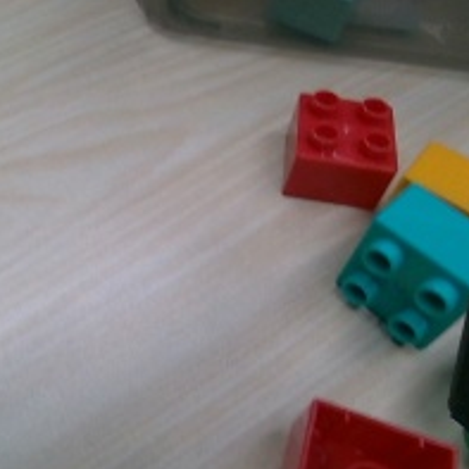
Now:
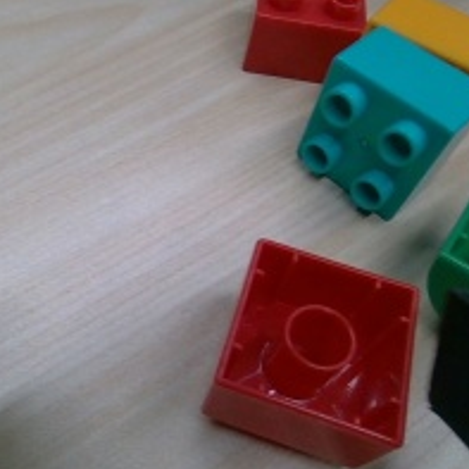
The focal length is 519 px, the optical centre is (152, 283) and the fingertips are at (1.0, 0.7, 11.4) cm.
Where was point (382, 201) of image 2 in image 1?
[417, 338]
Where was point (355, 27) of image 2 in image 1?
[388, 166]
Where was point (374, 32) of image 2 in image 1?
[408, 189]
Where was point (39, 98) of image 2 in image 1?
[100, 228]
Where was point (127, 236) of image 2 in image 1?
[187, 370]
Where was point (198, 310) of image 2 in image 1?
[254, 444]
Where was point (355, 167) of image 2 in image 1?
[391, 303]
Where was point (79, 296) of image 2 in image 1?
[149, 430]
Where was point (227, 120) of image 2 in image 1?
[271, 248]
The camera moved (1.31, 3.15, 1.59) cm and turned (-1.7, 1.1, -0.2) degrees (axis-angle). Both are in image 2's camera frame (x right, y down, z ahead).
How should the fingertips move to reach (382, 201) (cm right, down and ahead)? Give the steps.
Match in image 1: (417, 338)
Lens distortion: small
Corrected for the turn = (417, 338) rotated by (1.7, -1.1, 0.2) degrees = (404, 323)
Parallax in y = 323 - 201 = 122 px
Pixels from centre = 323 - 283 = 40 px
Depth = (focal length * move down - pixels from centre * move ahead) / parallax = (519 * 3.15 - 40 * 1.59) / 122 = (1634.85 - 63.6) / 122 = 1571.25 / 122 = 12.9 cm
Right of the camera = (x - centre x) * depth / focal length = (382 - 152) * 12.9 / 519 = 5.7 cm
Down from the camera = (y - centre y) * depth / focal length = (201 - 283) * 12.9 / 519 = -2.0 cm
Offset = (right, down, depth) - fingertips = (5.7, -2.0, 12.9) - (1.0, 0.7, 11.4) = (4.7, -2.7, 1.5) cm
Would the fingertips close on that exact spot? no
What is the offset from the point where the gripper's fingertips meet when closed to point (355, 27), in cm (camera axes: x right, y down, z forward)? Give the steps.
Match in image 1: (388, 166)
Lens distortion: small
Corrected for the turn = (388, 166) rotated by (1.7, -1.1, 0.2) degrees = (378, 152)
Parallax in y = 152 - 27 = 125 px
Pixels from centre = 152 - 283 = -131 px
Depth = (focal length * move down - pixels from centre * move ahead) / parallax = (519 * 3.15 - (-131) * 1.59) / 125 = (1634.85 - (-208.29)) / 125 = 1843.14 / 125 = 14.7 cm
Right of the camera = (x - centre x) * depth / focal length = (355 - 152) * 14.7 / 519 = 5.7 cm
Down from the camera = (y - centre y) * depth / focal length = (27 - 283) * 14.7 / 519 = -7.3 cm
Offset = (right, down, depth) - fingertips = (5.7, -7.3, 14.7) - (1.0, 0.7, 11.4) = (4.7, -8.0, 3.3) cm
Would the fingertips close on that exact spot? no
